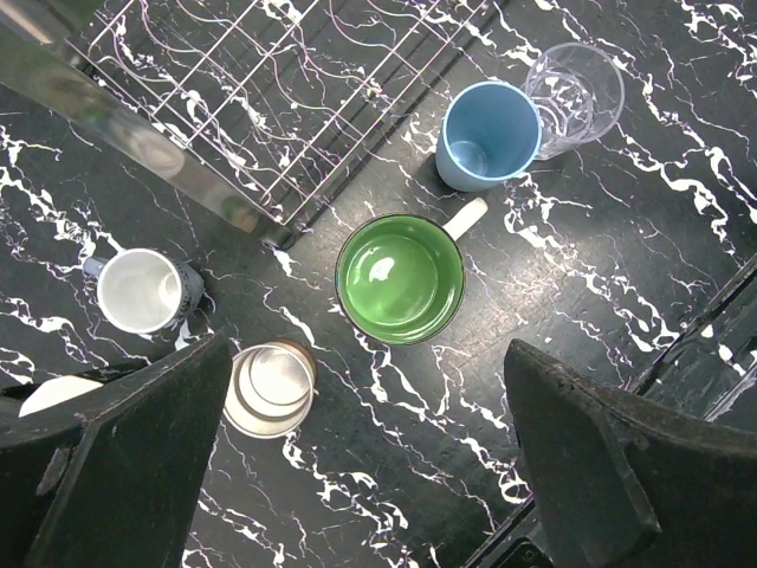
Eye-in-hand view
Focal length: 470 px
The mug at <148, 290> width?
[A] 0.041 meters [B] 0.019 meters [C] 0.009 meters [D] 0.087 meters
-> [D]
What's the camera's distance to the blue tumbler at <490, 139>?
[A] 0.184 meters [B] 0.432 meters [C] 0.661 meters [D] 0.282 meters
-> [B]
The mug at <148, 290> and the dish rack at <279, 91>: which is further from the camera?
[A] the dish rack [B] the mug
-> [A]
What's the spatial distance between the mug at <148, 290> and the blue tumbler at <490, 139>?
[A] 0.570 meters [B] 0.192 meters [C] 0.111 meters [D] 0.331 meters
-> [D]
